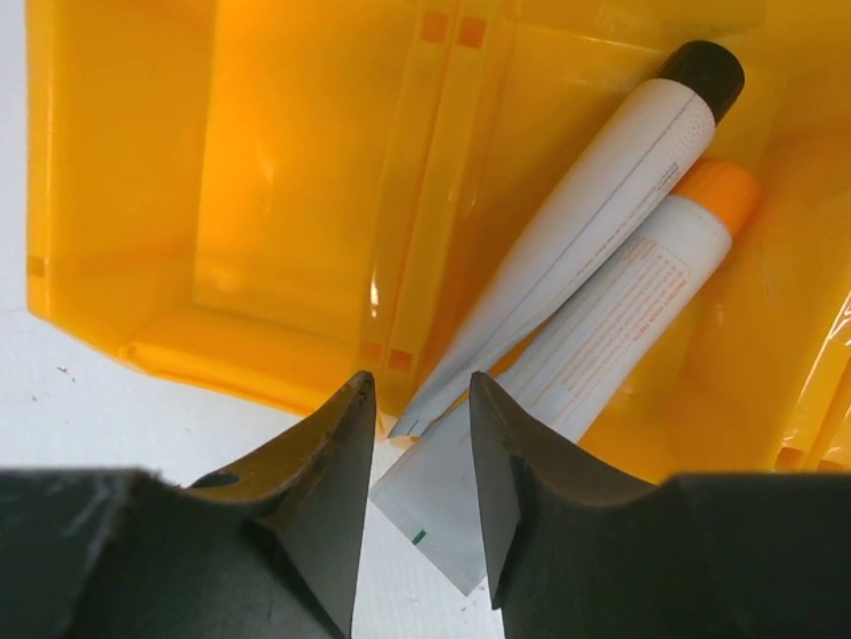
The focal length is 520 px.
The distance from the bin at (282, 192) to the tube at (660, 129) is 15 centimeters.
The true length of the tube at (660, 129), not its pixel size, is 16 centimeters.
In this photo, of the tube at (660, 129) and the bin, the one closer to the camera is the tube.
